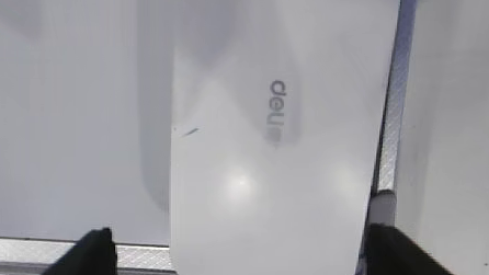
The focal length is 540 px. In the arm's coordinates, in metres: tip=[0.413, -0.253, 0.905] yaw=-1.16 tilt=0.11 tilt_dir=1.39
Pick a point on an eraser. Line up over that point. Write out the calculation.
Eraser: at (284, 115)
Spot straight below the gripper: (247, 179)
Gap right in the picture ≈ 0.010 m
Gap up in the picture ≈ 0.021 m
Picture right, in the arm's axes = (cos(yaw), sin(yaw)) = (cos(-1.16), sin(-1.16)) = (0.399, -0.917)
Picture up, in the arm's axes = (-sin(yaw), cos(yaw)) = (0.917, 0.399)
Move = gap right × picture right + gap up × picture up = 0.010 × (0.399, -0.917) + 0.021 × (0.917, 0.399) = (0.023, -0.001) m
New position = tip + move = (0.413, -0.253) + (0.023, -0.001) = (0.436, -0.254) m
Distance to move = √(0.023² + (-0.001)²) = 0.023 m
Lined up before the move (within 0.02 m)? 0.023 ≥ 0.02, so no
